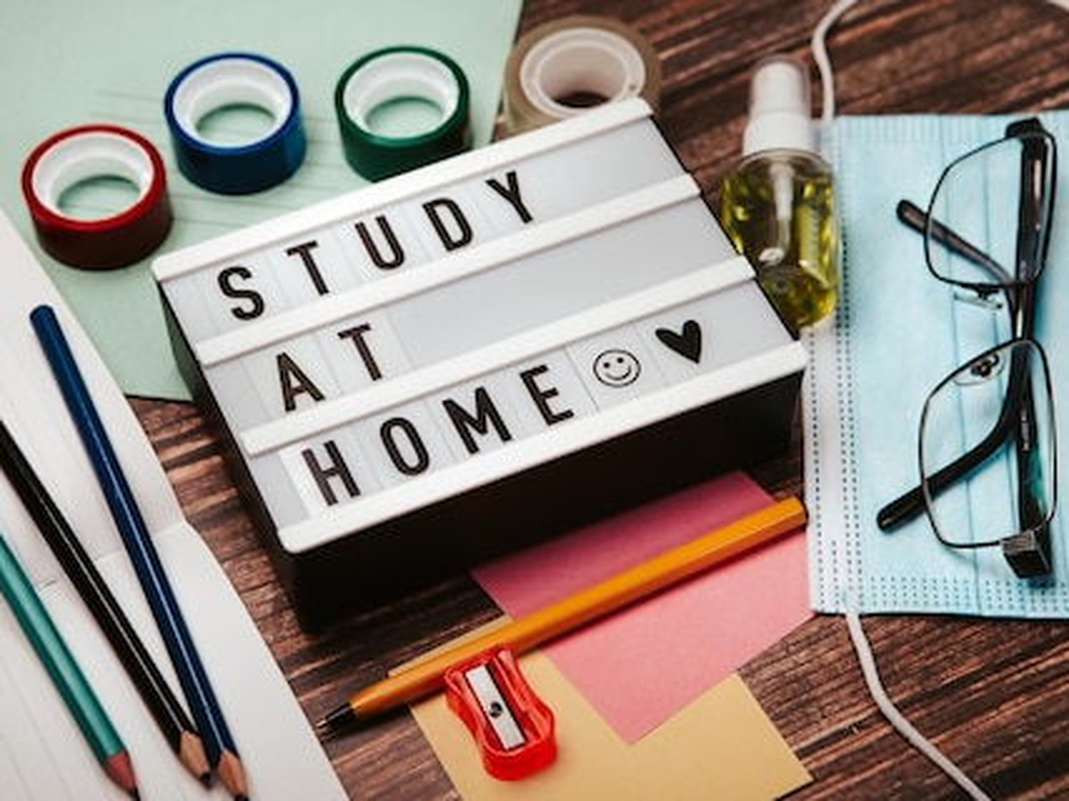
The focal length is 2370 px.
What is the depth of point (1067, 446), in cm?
66.2
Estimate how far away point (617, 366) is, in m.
0.636
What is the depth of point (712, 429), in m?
0.642
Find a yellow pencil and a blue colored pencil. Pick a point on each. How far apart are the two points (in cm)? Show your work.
Yellow pencil: at (577, 609), depth ≈ 63.6 cm
Blue colored pencil: at (143, 556), depth ≈ 63.4 cm
Offset across the image ≈ 11.7 cm
Depth offset = 63.6 − 63.4 = 0.2 cm
Distance = √(offset across the image² + depth offset²) = √(11.7² + 0.2²) = 11.7 cm
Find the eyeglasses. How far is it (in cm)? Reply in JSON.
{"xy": [1002, 376], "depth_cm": 66.8}
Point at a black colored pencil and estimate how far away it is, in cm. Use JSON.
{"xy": [81, 574], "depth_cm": 63.1}
